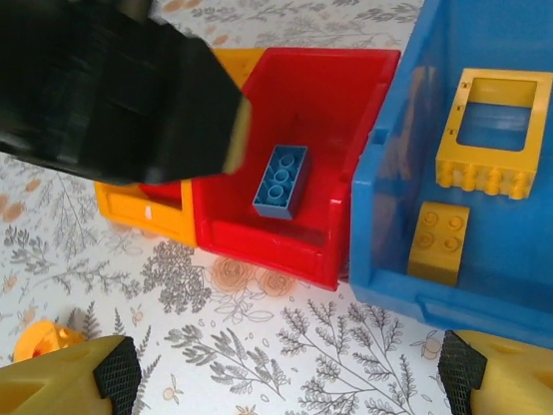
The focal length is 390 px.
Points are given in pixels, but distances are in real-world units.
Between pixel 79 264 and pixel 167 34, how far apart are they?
0.318 meters

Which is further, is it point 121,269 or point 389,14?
point 389,14

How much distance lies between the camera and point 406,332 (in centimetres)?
25.7

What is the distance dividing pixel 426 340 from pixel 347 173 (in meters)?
0.120

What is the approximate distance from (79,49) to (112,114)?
2.2cm

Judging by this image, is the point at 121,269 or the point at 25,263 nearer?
the point at 121,269

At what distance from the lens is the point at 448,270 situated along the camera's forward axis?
24.9cm

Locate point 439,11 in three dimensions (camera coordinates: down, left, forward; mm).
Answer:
(-134, -111, 259)

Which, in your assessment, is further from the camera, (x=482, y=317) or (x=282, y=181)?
(x=282, y=181)

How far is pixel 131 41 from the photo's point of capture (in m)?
0.121

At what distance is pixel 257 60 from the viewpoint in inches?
13.36

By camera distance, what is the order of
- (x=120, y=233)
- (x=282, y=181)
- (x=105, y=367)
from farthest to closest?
(x=120, y=233)
(x=282, y=181)
(x=105, y=367)

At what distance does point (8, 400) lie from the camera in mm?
72

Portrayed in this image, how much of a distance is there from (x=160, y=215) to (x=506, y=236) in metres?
0.265

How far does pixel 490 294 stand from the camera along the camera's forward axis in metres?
0.250

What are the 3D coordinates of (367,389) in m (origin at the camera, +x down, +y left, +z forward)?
(0.116, -0.058, 0.246)

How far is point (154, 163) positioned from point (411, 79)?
0.162 meters

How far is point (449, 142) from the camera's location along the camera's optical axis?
0.922ft

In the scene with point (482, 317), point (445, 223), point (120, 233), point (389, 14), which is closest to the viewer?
point (482, 317)

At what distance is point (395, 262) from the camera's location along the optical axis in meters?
0.265

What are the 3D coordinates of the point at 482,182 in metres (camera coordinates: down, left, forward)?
(-0.018, -0.150, 0.278)

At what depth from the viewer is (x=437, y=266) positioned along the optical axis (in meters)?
0.252

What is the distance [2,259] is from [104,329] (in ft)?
0.609
